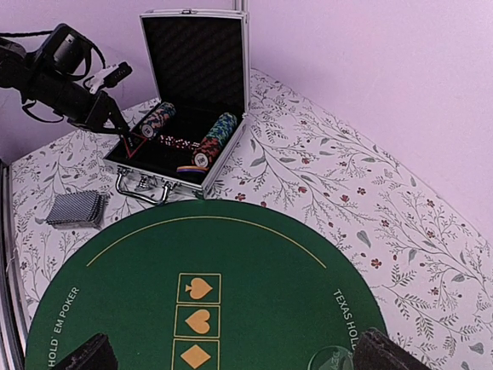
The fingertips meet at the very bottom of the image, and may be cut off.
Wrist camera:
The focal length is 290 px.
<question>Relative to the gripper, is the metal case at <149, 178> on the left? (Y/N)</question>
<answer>Y</answer>
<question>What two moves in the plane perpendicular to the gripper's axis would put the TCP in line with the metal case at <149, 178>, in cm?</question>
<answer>13.4 to the left, then 7.4 down</answer>
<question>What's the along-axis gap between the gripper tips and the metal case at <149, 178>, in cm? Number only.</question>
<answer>37.4</answer>
